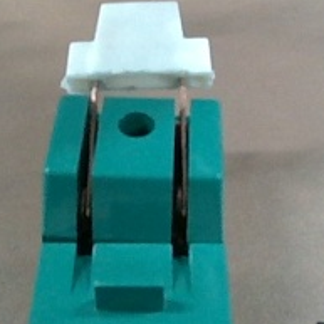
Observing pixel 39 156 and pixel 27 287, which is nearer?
pixel 27 287

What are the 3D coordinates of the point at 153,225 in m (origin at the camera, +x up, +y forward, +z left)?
(-0.014, 0.150, 0.002)

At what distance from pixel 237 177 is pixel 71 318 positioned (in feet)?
0.282

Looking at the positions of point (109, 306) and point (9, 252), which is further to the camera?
point (9, 252)

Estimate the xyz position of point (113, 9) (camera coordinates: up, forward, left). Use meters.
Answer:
(0.046, 0.195, 0.015)

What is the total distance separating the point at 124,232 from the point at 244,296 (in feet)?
0.152

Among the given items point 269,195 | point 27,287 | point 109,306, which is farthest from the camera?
point 269,195

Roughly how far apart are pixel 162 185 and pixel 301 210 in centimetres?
6.9

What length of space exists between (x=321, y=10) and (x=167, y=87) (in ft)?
0.419

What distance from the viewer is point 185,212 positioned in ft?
0.509

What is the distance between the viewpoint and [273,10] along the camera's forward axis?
27.5cm

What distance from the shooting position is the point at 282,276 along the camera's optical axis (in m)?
0.183

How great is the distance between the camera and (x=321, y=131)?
223 mm

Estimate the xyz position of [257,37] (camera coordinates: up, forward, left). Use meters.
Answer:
(0.051, 0.261, -0.039)

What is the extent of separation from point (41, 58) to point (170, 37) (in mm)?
86

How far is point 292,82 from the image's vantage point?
0.792 ft

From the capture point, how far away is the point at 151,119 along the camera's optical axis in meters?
0.158

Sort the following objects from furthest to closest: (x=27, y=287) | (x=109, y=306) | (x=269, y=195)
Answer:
(x=269, y=195)
(x=27, y=287)
(x=109, y=306)

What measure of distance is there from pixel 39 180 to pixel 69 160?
0.209 feet

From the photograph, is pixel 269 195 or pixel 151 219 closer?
pixel 151 219

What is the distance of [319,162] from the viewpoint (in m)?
0.213

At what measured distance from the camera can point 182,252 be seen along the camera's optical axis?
0.156 metres

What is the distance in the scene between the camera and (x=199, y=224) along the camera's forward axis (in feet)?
0.493
